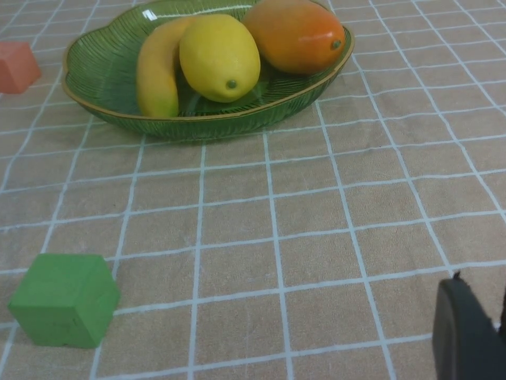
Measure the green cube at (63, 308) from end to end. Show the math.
Real size ≈ 4.7 cm
Endpoints: (61, 346), (67, 253)
Apparent size = √((67 - 61)² + (346 - 253)²) = 93 px
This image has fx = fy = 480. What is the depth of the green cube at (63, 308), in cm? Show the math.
Depth = focal length · real size / apparent size = 480 · 4.7 / 93 = 24.3 cm
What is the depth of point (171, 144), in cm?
37.8
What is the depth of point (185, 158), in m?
0.365
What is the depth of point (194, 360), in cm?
24.0
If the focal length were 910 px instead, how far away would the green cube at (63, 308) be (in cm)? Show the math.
Depth = focal length · real size / apparent size = 910 · 4.7 / 93 = 46.0 cm
